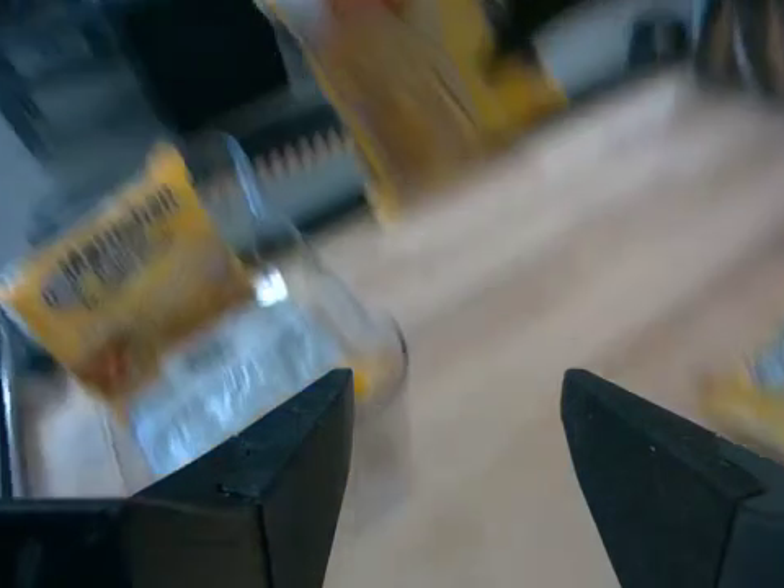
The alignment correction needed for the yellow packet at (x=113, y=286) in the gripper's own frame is 18.7 cm left and 4.4 cm down.
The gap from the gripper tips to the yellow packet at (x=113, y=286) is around 27.6 cm.
